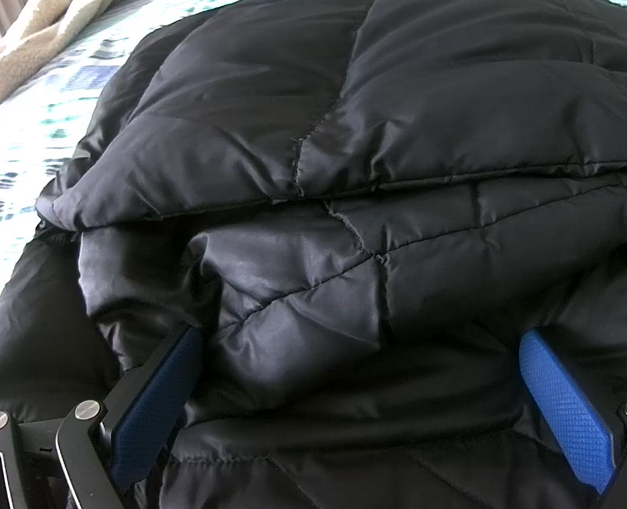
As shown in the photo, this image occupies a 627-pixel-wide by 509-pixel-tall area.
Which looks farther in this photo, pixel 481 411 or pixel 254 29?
pixel 254 29

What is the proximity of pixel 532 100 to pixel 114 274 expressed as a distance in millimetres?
139

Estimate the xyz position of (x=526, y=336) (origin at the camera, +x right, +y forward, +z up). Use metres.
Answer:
(0.061, 0.095, -0.025)

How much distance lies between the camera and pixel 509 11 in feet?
0.379

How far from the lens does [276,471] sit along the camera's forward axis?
91 mm

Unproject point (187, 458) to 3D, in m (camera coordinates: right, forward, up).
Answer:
(-0.039, 0.096, -0.061)

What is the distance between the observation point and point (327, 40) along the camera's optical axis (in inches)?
5.08

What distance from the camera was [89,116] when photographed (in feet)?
0.749

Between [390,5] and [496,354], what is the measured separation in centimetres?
14.2

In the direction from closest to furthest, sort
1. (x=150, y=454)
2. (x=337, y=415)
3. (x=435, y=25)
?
1. (x=150, y=454)
2. (x=337, y=415)
3. (x=435, y=25)

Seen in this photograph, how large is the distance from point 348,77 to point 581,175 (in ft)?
0.272

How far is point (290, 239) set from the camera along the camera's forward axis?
9.8cm

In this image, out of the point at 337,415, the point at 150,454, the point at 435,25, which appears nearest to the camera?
the point at 150,454

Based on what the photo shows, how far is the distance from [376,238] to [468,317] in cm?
3.2

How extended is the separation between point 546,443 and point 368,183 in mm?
90

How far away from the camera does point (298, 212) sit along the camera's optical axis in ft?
0.336

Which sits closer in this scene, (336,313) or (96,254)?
(336,313)

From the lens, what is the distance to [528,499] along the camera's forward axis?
0.072m

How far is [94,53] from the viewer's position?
0.303 metres

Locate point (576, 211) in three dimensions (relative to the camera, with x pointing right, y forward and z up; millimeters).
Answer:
(71, 83, 11)

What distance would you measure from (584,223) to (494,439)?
66mm

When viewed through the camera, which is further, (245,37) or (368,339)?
(245,37)

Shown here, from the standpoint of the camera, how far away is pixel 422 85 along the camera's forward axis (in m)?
0.102
